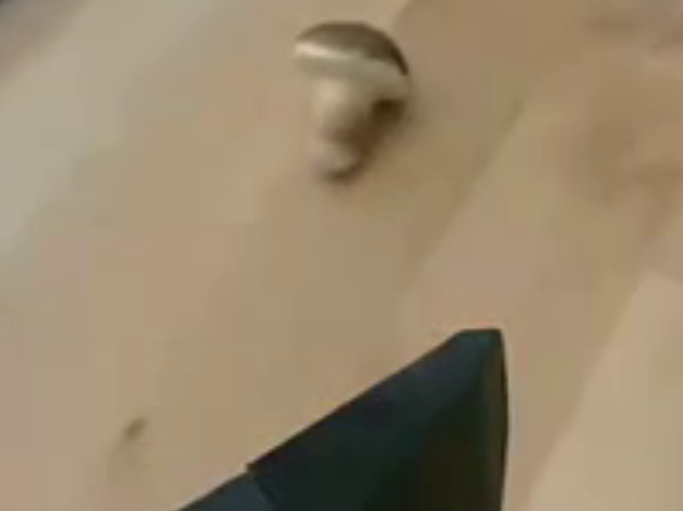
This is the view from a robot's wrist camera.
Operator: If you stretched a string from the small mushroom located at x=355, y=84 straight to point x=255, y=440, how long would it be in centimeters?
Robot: 8.4 cm or so.
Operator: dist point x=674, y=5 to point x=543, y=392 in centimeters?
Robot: Close to 11.8 cm.
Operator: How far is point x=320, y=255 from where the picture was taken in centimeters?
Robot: Around 26.4 cm.
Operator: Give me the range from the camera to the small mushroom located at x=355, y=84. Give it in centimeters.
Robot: Its depth is about 26.7 cm.
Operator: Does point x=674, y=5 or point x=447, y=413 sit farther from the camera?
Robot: Point x=674, y=5 is further.
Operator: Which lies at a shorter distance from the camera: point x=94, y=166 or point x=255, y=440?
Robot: Point x=255, y=440 is nearer the lens.
